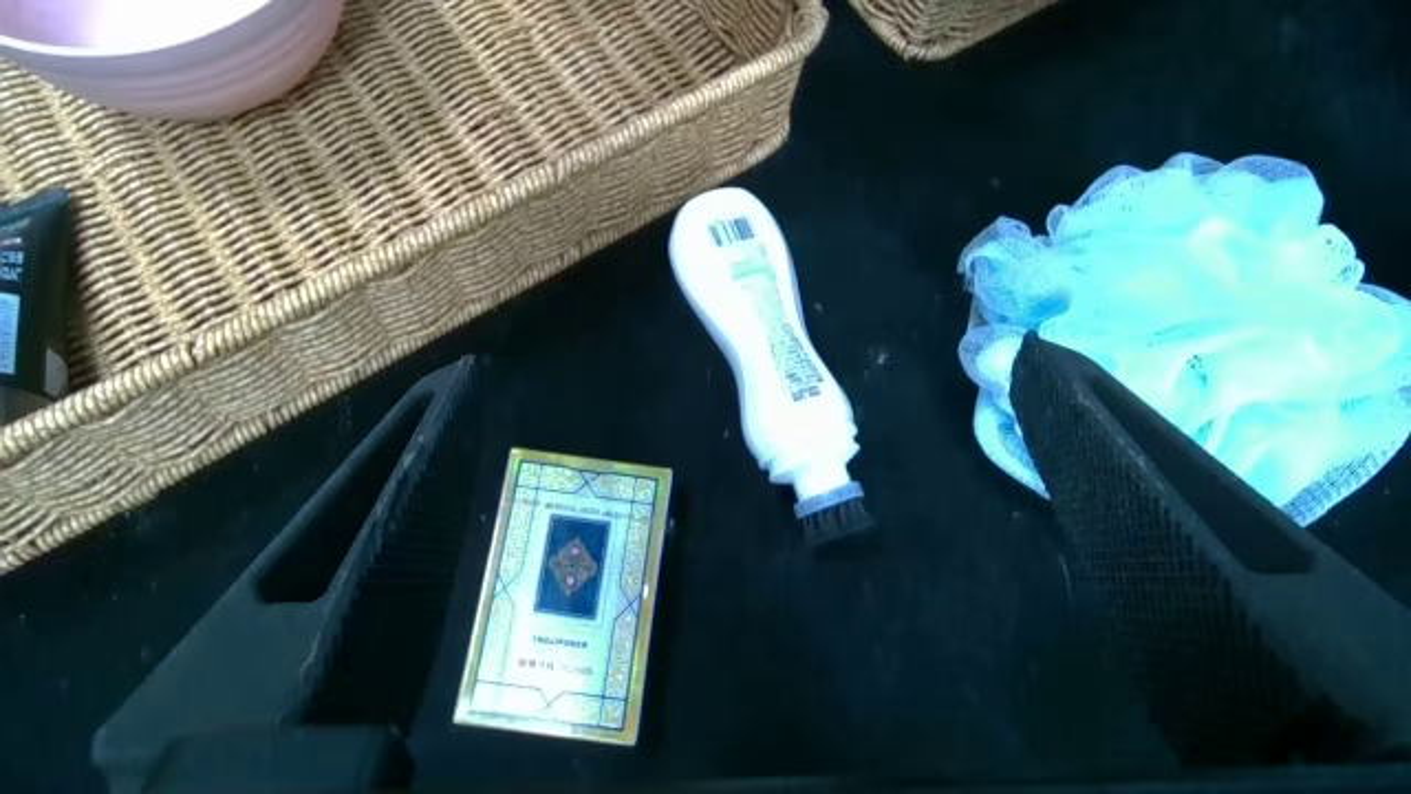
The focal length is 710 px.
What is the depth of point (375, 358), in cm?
28.6
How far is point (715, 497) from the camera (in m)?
0.29
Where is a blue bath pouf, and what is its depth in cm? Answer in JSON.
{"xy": [1193, 287], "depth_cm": 22.3}
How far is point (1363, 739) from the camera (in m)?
0.06
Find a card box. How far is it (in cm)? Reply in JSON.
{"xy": [569, 594], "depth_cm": 25.0}
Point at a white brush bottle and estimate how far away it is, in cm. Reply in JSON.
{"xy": [759, 351], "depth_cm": 27.3}
